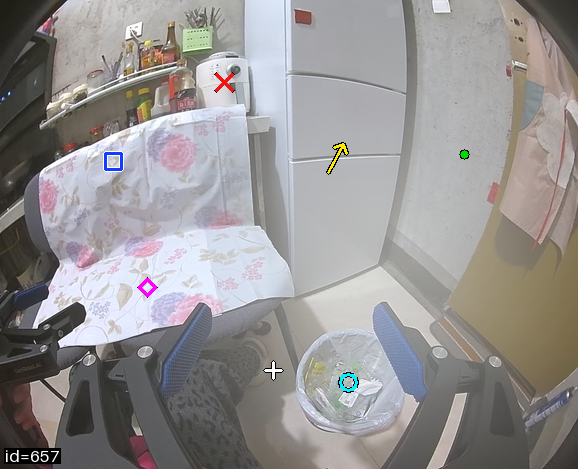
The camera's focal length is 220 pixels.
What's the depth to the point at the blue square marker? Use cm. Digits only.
43.5

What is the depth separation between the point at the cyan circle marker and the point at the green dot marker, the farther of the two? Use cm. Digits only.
8.8

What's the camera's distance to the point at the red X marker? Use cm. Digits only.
64.1

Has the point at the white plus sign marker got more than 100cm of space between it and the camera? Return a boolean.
false

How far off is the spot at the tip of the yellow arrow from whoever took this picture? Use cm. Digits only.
64.4

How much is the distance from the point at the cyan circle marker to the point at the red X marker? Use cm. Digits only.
106.3

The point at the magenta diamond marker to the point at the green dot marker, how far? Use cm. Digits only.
103.9

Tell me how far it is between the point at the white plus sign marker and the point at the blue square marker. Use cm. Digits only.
82.9

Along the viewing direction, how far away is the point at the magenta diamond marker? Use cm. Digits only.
40.0

